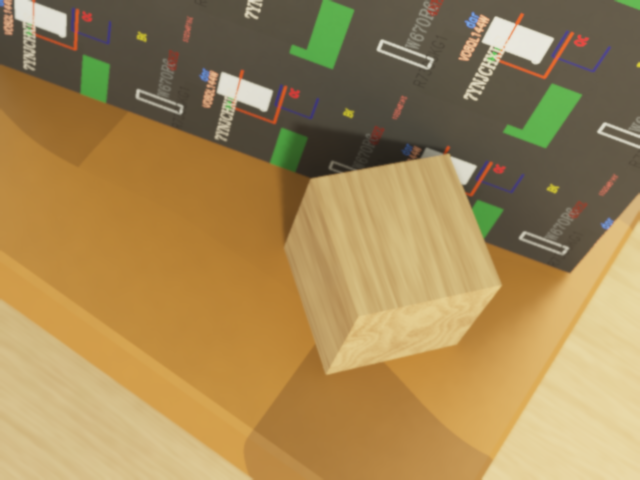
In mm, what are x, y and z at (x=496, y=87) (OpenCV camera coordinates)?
(45, -38, 323)

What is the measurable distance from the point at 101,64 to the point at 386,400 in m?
0.125

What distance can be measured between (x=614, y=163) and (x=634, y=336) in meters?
0.867

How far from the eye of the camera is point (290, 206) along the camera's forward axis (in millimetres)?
379

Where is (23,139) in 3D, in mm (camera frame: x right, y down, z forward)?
(-86, -29, 371)

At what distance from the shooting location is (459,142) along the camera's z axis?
1.138 feet

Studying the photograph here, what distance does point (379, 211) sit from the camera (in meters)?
0.336

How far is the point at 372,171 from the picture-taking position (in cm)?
34.2

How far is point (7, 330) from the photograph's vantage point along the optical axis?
3.451 feet

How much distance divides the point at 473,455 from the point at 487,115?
94 millimetres

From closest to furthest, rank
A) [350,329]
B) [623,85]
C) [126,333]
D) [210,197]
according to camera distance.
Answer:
[623,85] → [350,329] → [126,333] → [210,197]

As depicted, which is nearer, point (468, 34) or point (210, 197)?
point (468, 34)

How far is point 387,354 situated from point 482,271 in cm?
4.1

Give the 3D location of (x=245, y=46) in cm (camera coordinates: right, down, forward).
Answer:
(-2.0, -5.1, 33.8)

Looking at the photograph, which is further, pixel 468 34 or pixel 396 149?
pixel 396 149

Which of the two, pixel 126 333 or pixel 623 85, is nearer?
pixel 623 85

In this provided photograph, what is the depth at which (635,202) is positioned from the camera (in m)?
0.404

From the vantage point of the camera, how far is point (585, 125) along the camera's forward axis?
12.81 inches

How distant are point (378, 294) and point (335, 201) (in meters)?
0.028

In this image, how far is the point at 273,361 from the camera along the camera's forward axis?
1.165ft

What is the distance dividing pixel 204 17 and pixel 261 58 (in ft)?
0.062

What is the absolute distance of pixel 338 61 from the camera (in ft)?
1.091

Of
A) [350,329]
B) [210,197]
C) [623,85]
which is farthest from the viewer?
[210,197]
